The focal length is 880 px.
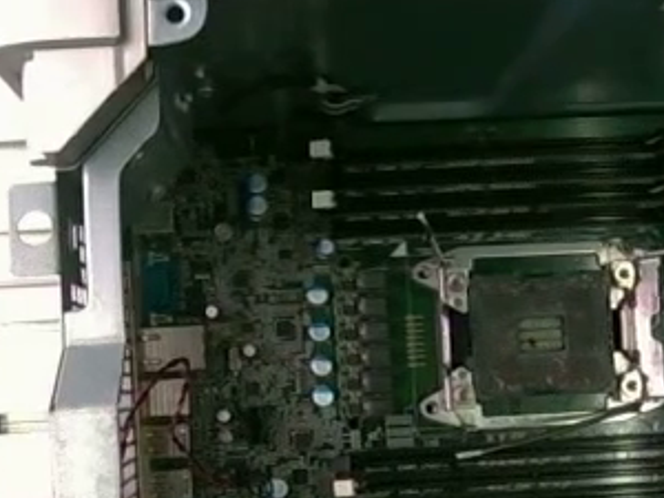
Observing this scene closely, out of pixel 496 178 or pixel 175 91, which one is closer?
pixel 175 91

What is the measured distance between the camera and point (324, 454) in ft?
1.159

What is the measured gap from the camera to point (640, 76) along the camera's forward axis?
1.107 ft

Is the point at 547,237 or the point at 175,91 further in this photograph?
the point at 547,237

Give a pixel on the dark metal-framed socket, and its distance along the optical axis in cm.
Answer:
(538, 335), 36.5 cm

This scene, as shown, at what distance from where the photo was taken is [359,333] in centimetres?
36.0

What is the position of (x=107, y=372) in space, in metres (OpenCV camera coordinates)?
(-0.055, 0.031, 0.213)

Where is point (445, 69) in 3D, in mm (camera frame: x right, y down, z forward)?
(39, -61, 314)

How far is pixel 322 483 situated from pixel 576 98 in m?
0.185

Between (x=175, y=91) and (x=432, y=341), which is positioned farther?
(x=432, y=341)

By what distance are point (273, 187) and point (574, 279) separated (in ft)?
0.426

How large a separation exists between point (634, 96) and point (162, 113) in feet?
0.689

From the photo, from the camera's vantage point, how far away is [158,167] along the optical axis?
0.275 m

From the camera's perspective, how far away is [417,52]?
29.0 centimetres

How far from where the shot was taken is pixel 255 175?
365mm

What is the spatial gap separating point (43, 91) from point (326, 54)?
0.325 feet

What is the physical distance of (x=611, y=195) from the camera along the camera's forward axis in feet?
1.233

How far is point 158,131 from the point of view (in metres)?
0.236
